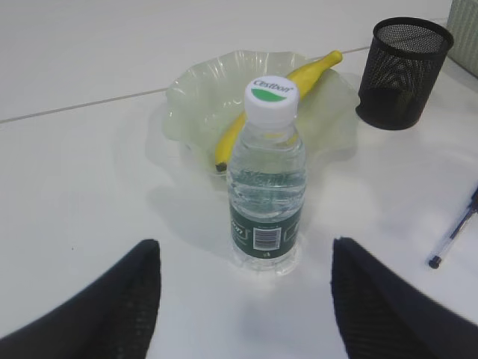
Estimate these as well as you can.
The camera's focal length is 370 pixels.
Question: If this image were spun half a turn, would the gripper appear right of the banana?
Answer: Yes.

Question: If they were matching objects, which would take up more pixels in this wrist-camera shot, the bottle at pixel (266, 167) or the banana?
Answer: The bottle.

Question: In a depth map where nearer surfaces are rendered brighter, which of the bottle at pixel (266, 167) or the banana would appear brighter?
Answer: The bottle.

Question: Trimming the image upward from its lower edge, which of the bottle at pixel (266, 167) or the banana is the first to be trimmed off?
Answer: The bottle.

